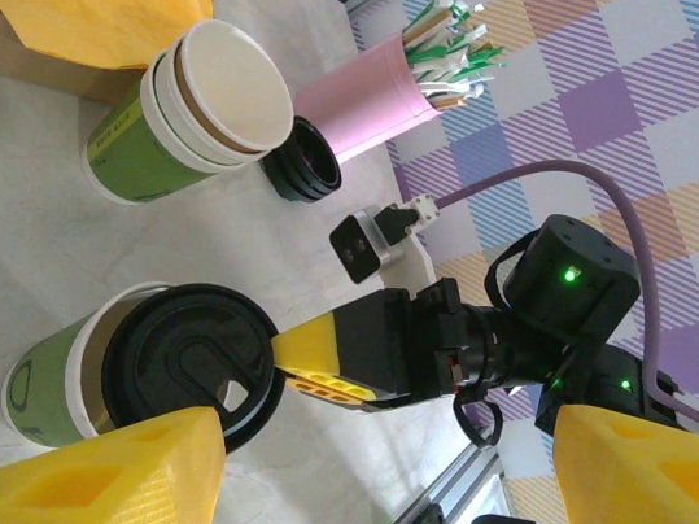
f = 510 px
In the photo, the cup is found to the left of the gripper.
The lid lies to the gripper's left.
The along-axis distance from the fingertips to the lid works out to 5.2 inches.
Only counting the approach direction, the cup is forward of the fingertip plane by 4.8 inches.
